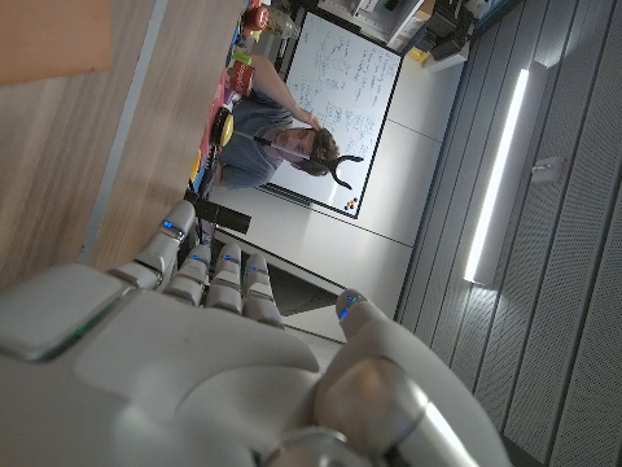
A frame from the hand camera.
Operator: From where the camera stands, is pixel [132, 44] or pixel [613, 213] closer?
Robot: Pixel [132, 44].
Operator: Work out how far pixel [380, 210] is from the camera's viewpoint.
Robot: 2.47 meters.
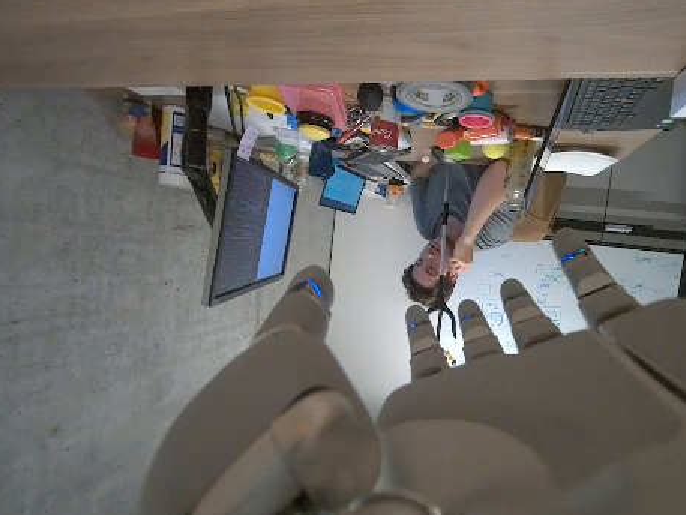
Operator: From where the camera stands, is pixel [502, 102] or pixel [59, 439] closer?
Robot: Pixel [502, 102].
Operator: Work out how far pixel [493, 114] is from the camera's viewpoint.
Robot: 0.64 meters.
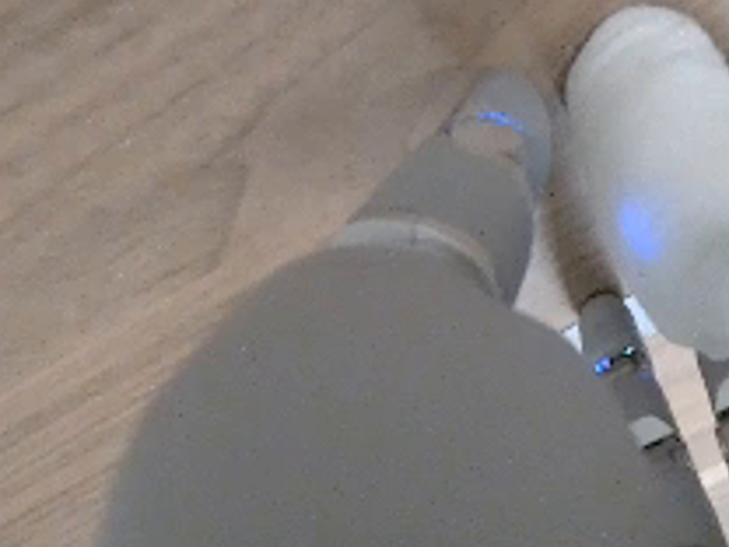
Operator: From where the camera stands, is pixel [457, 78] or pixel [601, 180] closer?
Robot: Pixel [601, 180].
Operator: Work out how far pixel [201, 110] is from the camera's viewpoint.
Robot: 0.15 meters.
